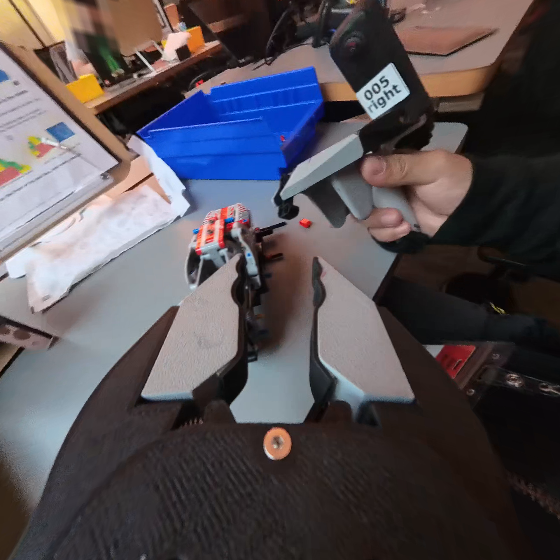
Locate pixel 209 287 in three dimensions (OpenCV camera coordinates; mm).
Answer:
(-31, 3, 103)

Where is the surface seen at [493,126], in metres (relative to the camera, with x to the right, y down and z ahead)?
(0.645, -0.465, 0.710)

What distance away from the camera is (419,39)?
449 mm

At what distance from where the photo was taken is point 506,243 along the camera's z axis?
0.211 m

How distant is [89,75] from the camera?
148.1 centimetres

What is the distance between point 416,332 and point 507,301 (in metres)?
0.831

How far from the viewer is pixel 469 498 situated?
44 millimetres

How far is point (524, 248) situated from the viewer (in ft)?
0.686

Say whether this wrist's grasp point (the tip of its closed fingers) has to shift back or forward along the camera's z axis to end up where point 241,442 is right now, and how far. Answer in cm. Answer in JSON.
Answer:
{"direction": "back", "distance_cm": 10.2}

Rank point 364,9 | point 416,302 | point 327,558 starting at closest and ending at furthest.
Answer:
point 327,558, point 364,9, point 416,302

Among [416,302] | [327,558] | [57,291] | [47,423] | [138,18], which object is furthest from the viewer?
[138,18]

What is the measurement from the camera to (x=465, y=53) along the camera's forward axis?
379 millimetres

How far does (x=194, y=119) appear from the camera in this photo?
538 mm

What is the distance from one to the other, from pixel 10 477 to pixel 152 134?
49.5 centimetres

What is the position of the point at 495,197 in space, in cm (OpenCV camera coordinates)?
(17.3, -6.6, 18.9)

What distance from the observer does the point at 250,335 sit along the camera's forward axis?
0.659 feet

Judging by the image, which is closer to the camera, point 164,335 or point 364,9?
point 164,335

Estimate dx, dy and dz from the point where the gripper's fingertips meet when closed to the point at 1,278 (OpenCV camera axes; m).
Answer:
(-0.517, 0.013, 0.284)

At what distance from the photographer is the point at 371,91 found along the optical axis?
21.8cm

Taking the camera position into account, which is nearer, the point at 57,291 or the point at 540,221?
the point at 540,221

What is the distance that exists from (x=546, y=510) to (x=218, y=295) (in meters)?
0.182

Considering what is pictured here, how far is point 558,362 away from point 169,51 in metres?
2.549

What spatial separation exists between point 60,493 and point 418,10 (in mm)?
1054

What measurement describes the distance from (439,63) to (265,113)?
31.9cm

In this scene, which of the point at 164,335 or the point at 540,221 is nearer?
the point at 164,335

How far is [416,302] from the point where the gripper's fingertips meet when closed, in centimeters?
26.7

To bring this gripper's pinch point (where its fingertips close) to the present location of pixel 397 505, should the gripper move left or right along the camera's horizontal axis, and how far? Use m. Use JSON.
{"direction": "right", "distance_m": 0.021}
